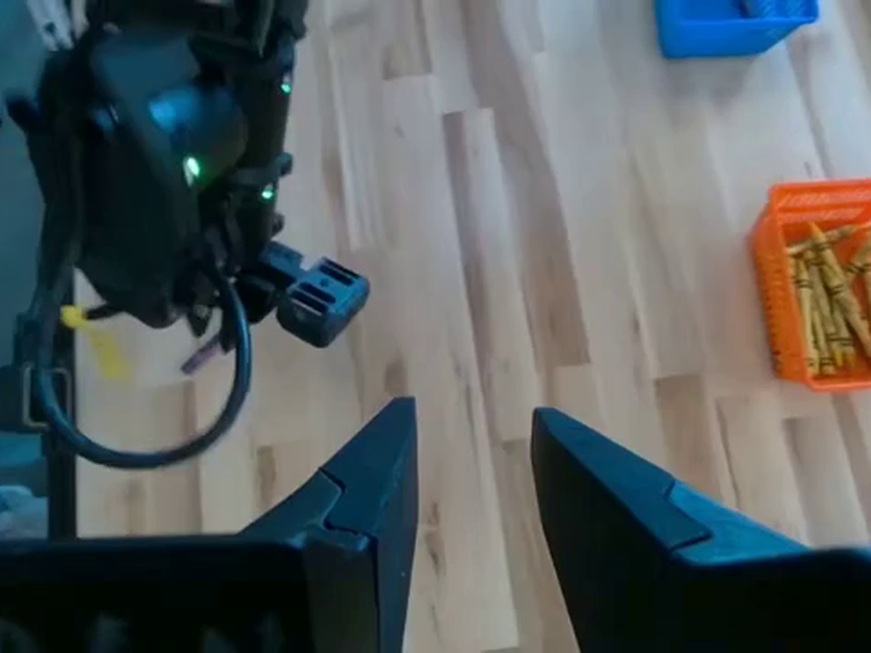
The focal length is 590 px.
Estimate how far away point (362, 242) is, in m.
0.482
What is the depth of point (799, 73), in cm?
50.7
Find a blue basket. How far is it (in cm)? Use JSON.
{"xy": [710, 28], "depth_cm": 46.8}
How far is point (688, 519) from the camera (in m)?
0.066
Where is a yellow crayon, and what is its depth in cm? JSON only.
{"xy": [835, 283], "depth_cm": 44.7}
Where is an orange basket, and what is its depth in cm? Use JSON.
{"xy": [831, 205], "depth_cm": 44.3}
